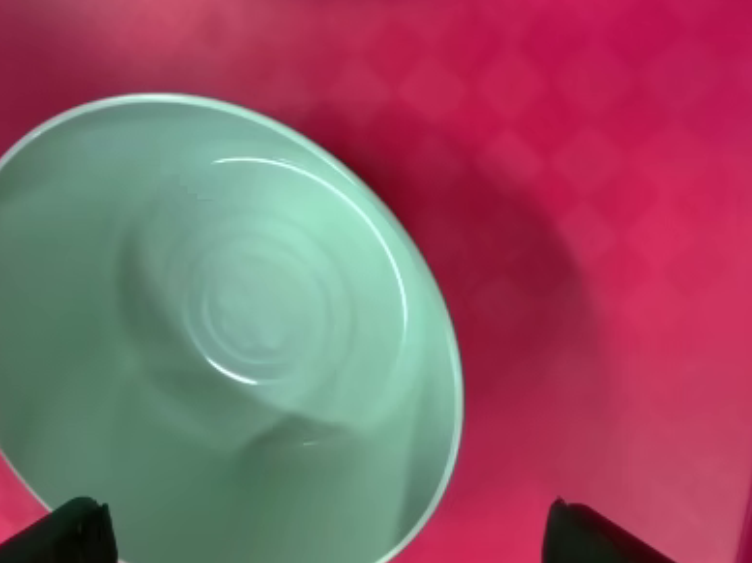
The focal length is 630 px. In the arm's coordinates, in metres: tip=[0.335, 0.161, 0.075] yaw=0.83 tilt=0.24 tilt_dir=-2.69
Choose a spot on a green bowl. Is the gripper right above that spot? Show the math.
Green bowl: pixel (207, 349)
Going straight down, the gripper lands at: (395, 332)
Gap right in the image ≈ -0.056 m
Gap up in the image ≈ -0.012 m
Image right, in the arm's axes = (cos(yaw), sin(yaw)) = (cos(0.83), sin(0.83)) = (0.675, 0.738)
Image up, in the arm's axes = (-sin(yaw), cos(yaw)) = (-0.738, 0.675)
Move = gap right * image right + gap up * image up = -0.056 * (0.675, 0.738) + (-0.012) * (-0.738, 0.675) = (-0.029, -0.049) m
Target = tip + move = (0.335, 0.161) + (-0.029, -0.049) = (0.306, 0.112) m
Length of the move = sqrt((-0.029)^2 + (-0.049)^2) = 0.057 m
Lined up (within 0.02 m)? 0.057 >= 0.02, so no
